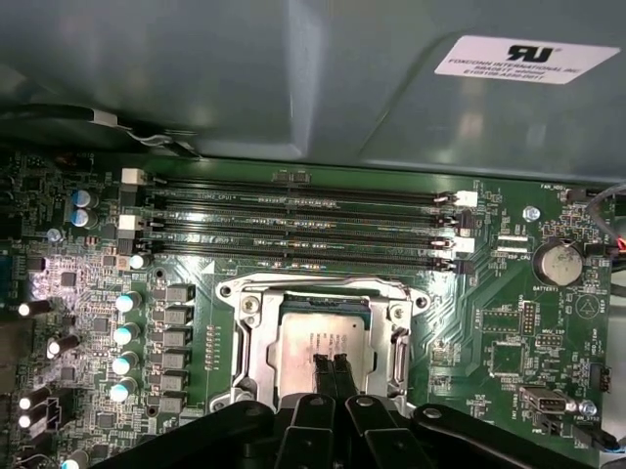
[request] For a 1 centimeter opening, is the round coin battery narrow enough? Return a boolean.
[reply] False
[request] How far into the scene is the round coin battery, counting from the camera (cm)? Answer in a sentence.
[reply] The camera sees the round coin battery at a depth of 18.7 centimeters.
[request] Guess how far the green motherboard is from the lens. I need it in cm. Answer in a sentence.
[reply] Looking through the camera, the green motherboard is about 19.2 centimeters away.
